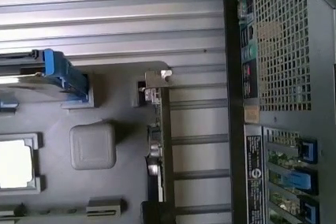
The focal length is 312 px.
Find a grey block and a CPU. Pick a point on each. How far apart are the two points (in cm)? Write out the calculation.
Grey block: at (92, 146), depth ≈ 20.2 cm
CPU: at (11, 163), depth ≈ 32.5 cm
Difference across the image ≈ 10.6 cm
Depth difference = 32.5 - 20.2 = 12.3 cm
Straight-line distance = √(difference across the image² + depth difference²) = √(10.6² + 12.3²) = 16.2 cm
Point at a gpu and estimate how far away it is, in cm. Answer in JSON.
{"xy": [156, 148], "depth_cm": 26.9}
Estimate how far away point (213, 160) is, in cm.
34.6
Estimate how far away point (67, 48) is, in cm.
34.8
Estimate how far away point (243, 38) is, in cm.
32.1
